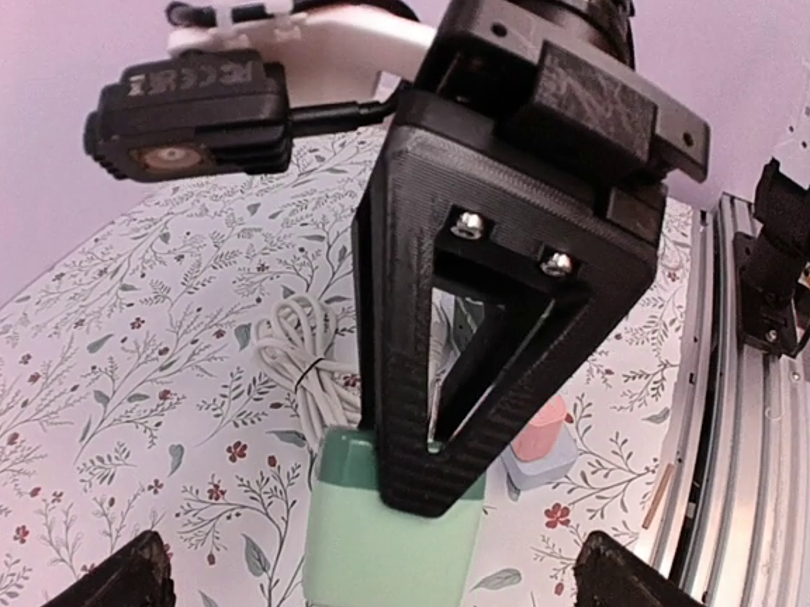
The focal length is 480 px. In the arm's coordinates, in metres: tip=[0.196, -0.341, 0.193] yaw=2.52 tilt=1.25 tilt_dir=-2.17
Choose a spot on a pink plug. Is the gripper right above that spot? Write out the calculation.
Pink plug: pixel (536, 440)
Spot straight below the gripper: (376, 581)
Offset right in the picture ≈ 0.086 m
Offset up in the picture ≈ 0.112 m
Picture right, in the arm's axes = (cos(yaw), sin(yaw)) = (cos(2.52), sin(2.52)) = (-0.813, 0.582)
Picture up, in the arm's axes = (-sin(yaw), cos(yaw)) = (-0.582, -0.813)
Move = offset right * picture right + offset up * picture up = 0.086 * (-0.813, 0.582) + 0.112 * (-0.582, -0.813) = (-0.135, -0.041) m
Target = tip + move = (0.196, -0.341) + (-0.135, -0.041) = (0.061, -0.382) m
Distance to move = sqrt((-0.135)^2 + (-0.041)^2) = 0.141 m
Lined up (within 0.02 m)? 0.141 >= 0.02, so no
